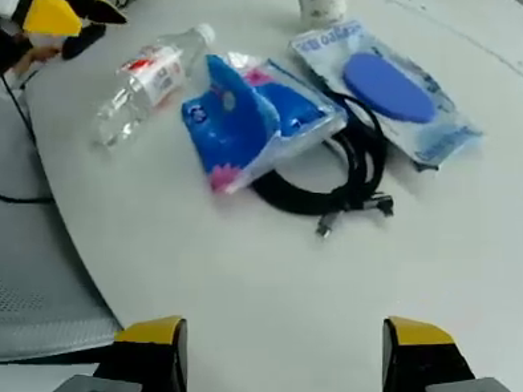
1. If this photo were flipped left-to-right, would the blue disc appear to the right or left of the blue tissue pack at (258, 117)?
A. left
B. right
A
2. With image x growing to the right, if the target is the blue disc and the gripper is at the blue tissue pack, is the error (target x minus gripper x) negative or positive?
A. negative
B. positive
B
